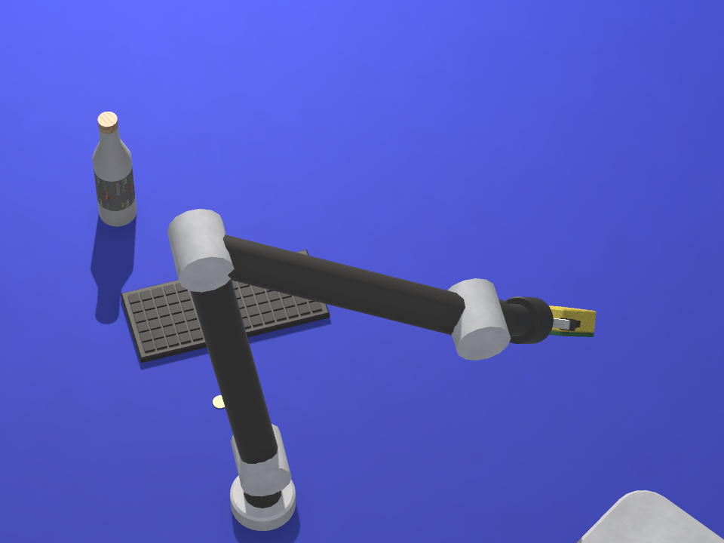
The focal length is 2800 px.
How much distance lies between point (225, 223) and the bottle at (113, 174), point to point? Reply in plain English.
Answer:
Roughly 0.21 m in a straight line.
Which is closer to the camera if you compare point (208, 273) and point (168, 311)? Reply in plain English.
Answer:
The closer one is point (208, 273).
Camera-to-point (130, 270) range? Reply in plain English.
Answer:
About 4.40 m from the camera.
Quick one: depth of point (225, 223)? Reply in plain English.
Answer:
The depth is 4.45 m.
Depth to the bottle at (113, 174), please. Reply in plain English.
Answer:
Roughly 4.34 m from the viewpoint.
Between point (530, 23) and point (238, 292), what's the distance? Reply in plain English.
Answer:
Just about 0.74 m.
